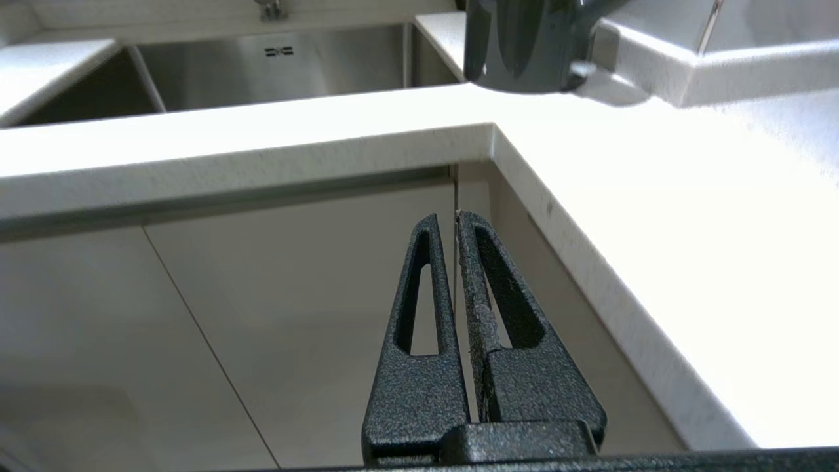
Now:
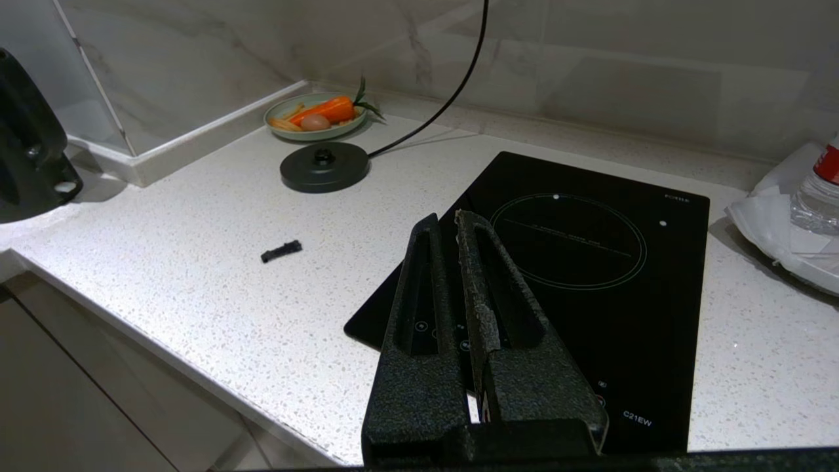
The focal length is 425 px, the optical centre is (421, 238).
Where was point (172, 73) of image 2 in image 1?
out of view
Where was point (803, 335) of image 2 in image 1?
out of view
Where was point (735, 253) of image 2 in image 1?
out of view
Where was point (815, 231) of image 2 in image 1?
out of view
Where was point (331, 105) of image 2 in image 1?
out of view
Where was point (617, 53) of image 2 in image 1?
out of view
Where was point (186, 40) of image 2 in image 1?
out of view
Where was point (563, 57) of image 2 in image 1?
out of view
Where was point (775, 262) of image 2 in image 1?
out of view
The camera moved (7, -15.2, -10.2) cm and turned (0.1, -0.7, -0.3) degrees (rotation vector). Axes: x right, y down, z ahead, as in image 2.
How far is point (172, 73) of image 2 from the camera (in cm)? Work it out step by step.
Match in image 1: out of view, so can't triangulate
Depth ≈ 66.0 cm
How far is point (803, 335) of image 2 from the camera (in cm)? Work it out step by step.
Match in image 1: out of view, so can't triangulate
Depth ≈ 40.2 cm
